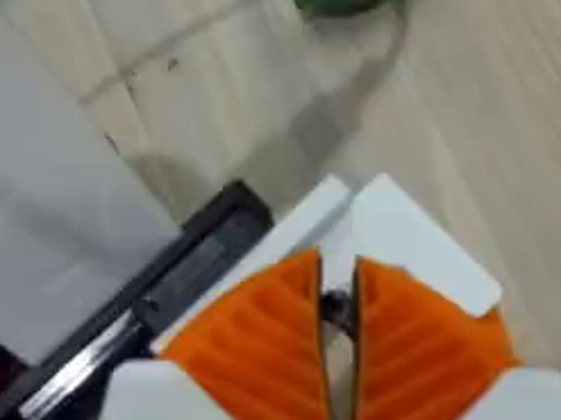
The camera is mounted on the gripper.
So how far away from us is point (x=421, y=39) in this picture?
429 mm
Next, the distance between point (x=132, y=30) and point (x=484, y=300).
286 mm
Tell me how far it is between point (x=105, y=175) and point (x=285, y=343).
88 mm
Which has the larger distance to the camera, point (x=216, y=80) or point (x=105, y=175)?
Point (x=216, y=80)
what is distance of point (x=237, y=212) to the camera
240 mm
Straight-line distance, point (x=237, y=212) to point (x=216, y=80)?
218 mm
